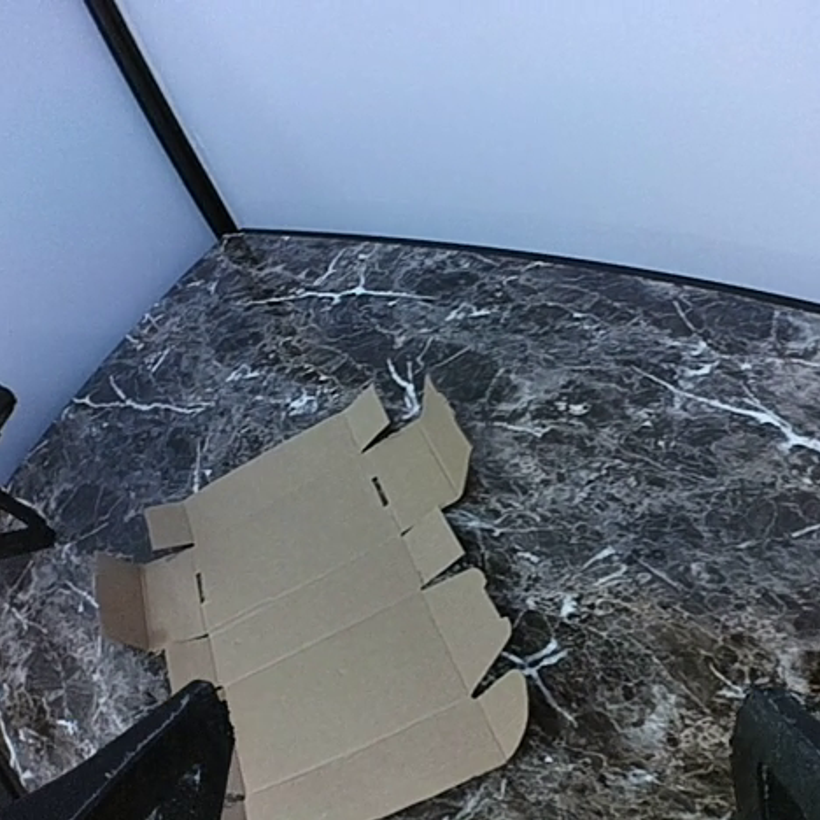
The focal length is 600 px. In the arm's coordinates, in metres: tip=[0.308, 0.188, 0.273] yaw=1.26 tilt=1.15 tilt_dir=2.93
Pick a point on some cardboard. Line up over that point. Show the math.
Cardboard: at (296, 600)
Going straight down, the gripper lands at: (590, 802)
Offset right in the image ≈ -0.206 m
Offset up in the image ≈ 0.148 m
Image right, in the arm's axes = (cos(yaw), sin(yaw)) = (cos(1.26), sin(1.26)) = (0.306, 0.952)
Image up, in the arm's axes = (-sin(yaw), cos(yaw)) = (-0.952, 0.306)
Move = offset right × image right + offset up × image up = -0.206 × (0.306, 0.952) + 0.148 × (-0.952, 0.306) = (-0.204, -0.151) m
New position = tip + move = (0.308, 0.188) + (-0.204, -0.151) = (0.104, 0.037) m
Length of the move = √((-0.204)² + (-0.151)²) = 0.254 m
Already lined up (within 0.02 m)? 0.254 ≥ 0.02, so no
